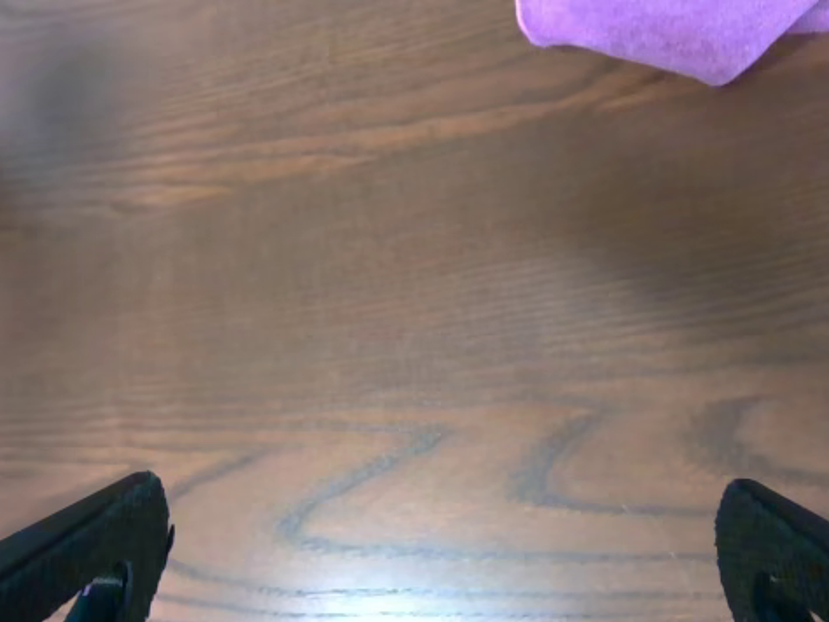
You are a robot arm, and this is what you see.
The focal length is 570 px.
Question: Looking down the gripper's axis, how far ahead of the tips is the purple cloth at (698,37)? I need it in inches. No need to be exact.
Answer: Approx. 10 in.

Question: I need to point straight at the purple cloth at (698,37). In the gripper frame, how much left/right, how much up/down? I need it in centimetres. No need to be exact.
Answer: Right by 13 cm, up by 8 cm.

